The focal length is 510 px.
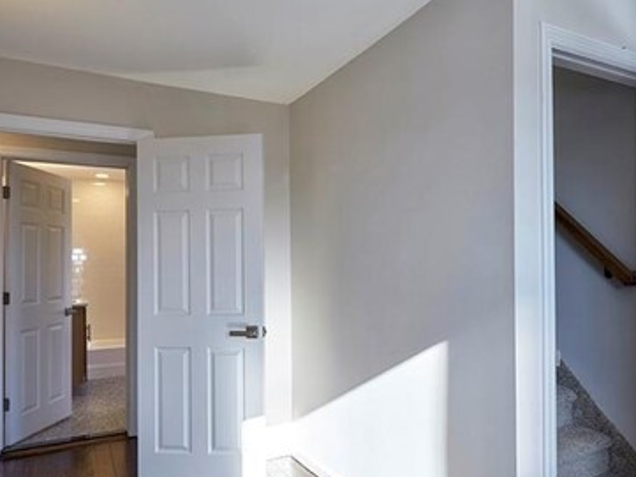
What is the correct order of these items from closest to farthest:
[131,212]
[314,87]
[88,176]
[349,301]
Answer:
[349,301] < [314,87] < [131,212] < [88,176]

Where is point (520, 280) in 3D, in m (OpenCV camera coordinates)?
(0.69, 0.14, 1.65)

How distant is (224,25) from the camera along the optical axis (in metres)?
2.59

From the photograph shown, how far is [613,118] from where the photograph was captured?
2.35 meters

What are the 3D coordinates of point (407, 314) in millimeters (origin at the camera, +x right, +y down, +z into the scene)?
(411, 341, 2244)

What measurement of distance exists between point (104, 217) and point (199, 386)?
4542mm

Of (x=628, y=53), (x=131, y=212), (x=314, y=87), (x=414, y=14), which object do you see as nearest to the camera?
(x=628, y=53)

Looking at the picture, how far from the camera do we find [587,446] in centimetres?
219

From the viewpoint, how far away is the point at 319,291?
314 centimetres

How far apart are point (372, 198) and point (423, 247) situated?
518mm

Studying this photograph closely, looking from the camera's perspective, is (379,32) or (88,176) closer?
(379,32)

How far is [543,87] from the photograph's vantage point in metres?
1.72

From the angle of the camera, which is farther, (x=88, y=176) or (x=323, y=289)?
(x=88, y=176)

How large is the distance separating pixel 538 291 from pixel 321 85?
2.03m

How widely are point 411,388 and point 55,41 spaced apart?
7.96 ft

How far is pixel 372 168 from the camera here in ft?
8.50

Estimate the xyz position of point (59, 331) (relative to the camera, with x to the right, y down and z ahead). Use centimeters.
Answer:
(-202, 77, 448)

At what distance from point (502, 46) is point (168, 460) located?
2.76m

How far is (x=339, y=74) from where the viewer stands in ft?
9.83

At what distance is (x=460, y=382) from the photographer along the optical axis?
6.21ft

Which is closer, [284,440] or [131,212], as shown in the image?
[284,440]

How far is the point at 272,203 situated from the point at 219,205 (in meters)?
0.56

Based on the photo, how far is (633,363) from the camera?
7.18 feet
